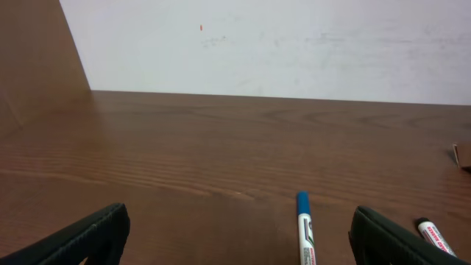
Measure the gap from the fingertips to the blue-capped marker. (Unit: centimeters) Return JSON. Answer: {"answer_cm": 19.8}
